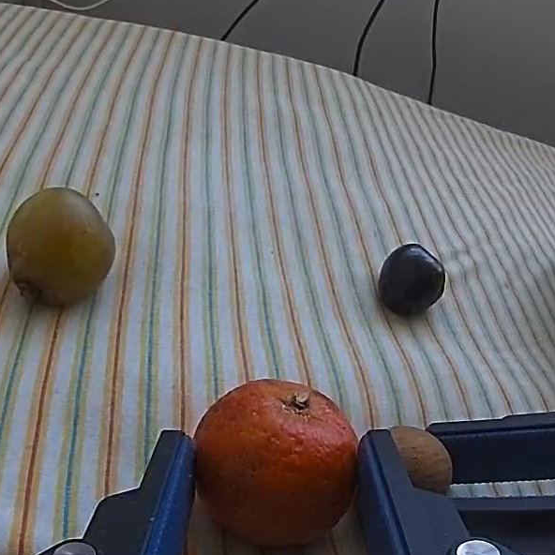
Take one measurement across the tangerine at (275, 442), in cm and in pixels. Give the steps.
Actual size ~ 3.7 cm
Endpoints: (268, 546), (280, 380)
Size in pixels = sqrt((280 - 268)**2 + (546 - 380)**2) = 166 px
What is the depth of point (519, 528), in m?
0.106
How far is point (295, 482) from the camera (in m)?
0.112
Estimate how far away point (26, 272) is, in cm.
15.1
